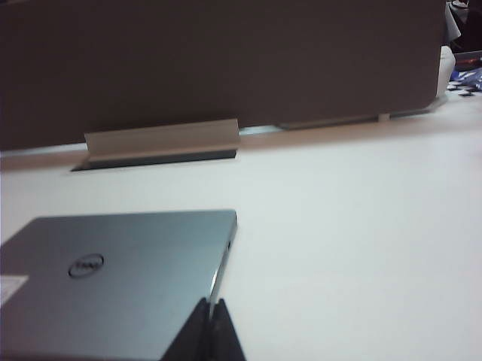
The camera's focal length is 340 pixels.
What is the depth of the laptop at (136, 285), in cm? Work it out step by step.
Physical span: about 23.5 cm
Edge pixels: (19, 285), (220, 285)
Apparent span = 220 - 19 = 201 px
Distance = focal length * physical span / apparent span = 340 * 23.5 / 201 = 39.8 cm
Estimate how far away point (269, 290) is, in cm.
36.3
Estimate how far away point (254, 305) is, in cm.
34.8
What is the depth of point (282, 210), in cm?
50.0
